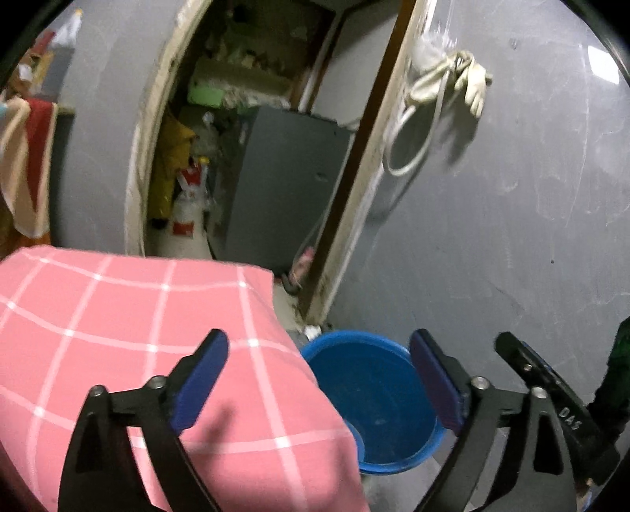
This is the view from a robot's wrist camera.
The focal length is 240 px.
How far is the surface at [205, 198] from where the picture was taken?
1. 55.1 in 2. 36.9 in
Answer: 1.
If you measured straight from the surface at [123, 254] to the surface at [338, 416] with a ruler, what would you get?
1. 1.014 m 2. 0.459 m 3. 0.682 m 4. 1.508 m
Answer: 3.
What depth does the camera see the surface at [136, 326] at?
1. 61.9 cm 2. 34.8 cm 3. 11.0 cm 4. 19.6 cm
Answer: 4.
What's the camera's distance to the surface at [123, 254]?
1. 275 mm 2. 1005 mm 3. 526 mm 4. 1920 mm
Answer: 3.
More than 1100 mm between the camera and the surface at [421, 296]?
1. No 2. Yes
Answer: 1.
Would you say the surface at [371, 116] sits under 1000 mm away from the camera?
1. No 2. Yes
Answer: 2.
